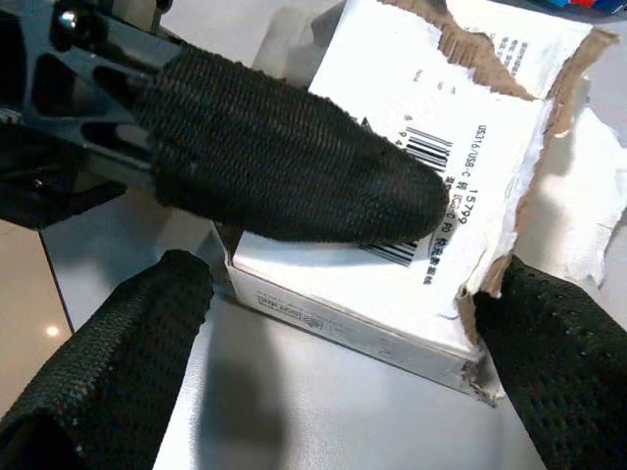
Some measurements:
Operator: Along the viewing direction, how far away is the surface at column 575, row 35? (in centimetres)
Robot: 10.1 centimetres.
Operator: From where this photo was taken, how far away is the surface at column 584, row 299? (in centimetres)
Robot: 6.9 centimetres from the camera.
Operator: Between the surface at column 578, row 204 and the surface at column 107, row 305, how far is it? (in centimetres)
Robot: Looks like 11.4 centimetres.
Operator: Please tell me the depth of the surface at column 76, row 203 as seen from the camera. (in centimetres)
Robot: 8.5 centimetres from the camera.
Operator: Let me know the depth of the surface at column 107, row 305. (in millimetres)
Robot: About 69 millimetres.
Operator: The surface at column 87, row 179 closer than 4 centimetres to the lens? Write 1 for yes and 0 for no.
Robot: 0
